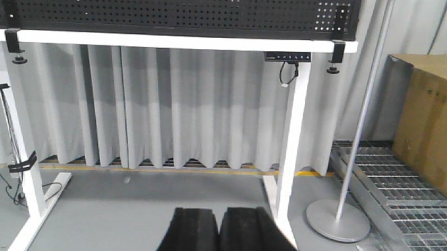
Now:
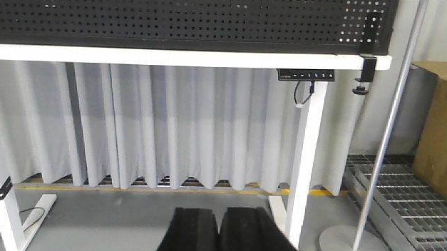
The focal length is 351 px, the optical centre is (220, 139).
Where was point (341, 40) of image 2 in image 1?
[316, 28]
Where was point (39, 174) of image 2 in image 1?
[55, 156]
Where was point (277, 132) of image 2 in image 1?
[270, 117]
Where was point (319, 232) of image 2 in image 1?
[306, 205]
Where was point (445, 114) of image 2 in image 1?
[419, 99]
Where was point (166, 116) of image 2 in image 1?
[170, 103]
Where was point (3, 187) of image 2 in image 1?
[30, 159]
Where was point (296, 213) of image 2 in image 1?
[285, 185]
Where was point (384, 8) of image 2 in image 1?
[351, 2]
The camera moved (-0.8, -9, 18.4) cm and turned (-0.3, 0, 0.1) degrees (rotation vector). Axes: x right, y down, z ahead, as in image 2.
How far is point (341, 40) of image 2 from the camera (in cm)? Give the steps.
Same point in image 1: (316, 28)
Lens distortion: small
Without the rotation = (316, 28) rotated by (0.3, 0, -0.1) degrees = (316, 26)
Disparity in x = 316 - 341 = -25 px
Pixels from centre = 316 - 220 = 96 px
Depth = (focal length · move right - pixels from centre · move ahead) / disparity = (351 · (-0.8) - 96 · 18.4) / (-25) = (-280.8 - 1766.4) / (-25) = -2047.2 / (-25) = 81.9 cm
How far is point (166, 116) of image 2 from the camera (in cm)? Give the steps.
Same point in image 1: (170, 103)
Lens distortion: small
Without the rotation = (170, 103) rotated by (0.3, 0, -0.1) degrees = (170, 101)
Disparity in y = 101 - 116 = -15 px
Pixels from centre = 101 - 139 = -38 px
Depth = (focal length · move down - pixels from centre · move ahead) / disparity = (351 · (-9) - (-38) · 18.4) / (-15) = (-3159 - (-699.2)) / (-15) = -2459.8 / (-15) = 164.0 cm
